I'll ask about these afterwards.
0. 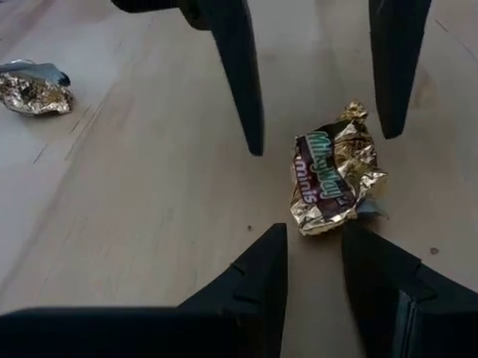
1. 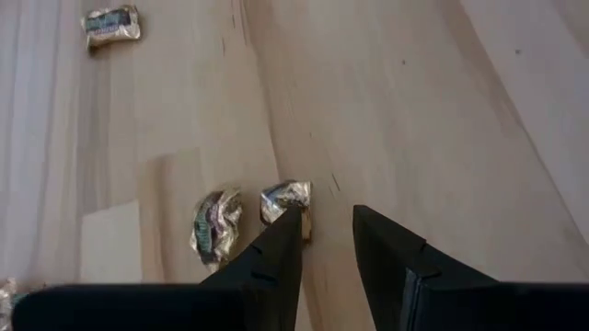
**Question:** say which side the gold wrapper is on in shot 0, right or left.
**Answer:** right

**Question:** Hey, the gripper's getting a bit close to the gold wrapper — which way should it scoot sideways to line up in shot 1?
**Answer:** left

